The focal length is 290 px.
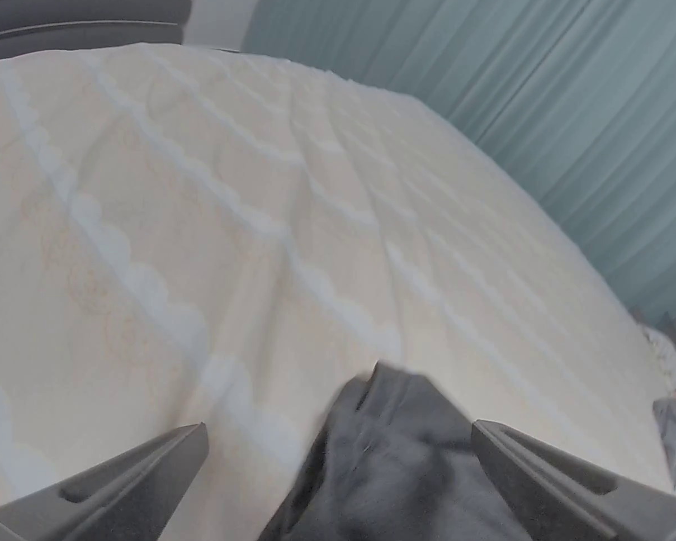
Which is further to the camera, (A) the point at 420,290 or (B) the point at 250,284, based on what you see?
(A) the point at 420,290

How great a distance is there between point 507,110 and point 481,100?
0.128 metres

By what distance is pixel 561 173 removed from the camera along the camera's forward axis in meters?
1.133

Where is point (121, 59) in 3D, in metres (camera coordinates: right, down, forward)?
(-0.214, -0.214, 0.210)

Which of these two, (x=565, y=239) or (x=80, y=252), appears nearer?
(x=80, y=252)

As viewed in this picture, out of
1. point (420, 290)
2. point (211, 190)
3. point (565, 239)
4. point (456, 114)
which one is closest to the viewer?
point (211, 190)

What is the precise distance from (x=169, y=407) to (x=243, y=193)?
13.5 centimetres

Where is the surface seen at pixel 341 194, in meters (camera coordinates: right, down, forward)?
(0.003, -0.062, 0.232)

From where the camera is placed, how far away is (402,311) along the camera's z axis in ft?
0.591

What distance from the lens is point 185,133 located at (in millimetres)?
194

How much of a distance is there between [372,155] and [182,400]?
1.057ft

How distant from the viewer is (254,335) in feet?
0.396

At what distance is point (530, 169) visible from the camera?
3.913 ft

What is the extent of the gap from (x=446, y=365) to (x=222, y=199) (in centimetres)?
17.3

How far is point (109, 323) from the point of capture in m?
0.093

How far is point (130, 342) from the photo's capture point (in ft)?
0.306

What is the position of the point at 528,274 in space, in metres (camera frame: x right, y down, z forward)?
(0.268, 0.003, 0.365)

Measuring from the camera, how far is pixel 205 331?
0.366 ft

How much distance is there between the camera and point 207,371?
0.334 ft

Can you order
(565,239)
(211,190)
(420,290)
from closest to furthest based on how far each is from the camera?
(211,190) < (420,290) < (565,239)

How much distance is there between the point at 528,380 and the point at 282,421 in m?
0.217

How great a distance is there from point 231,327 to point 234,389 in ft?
0.090

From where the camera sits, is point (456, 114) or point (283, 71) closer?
point (283, 71)
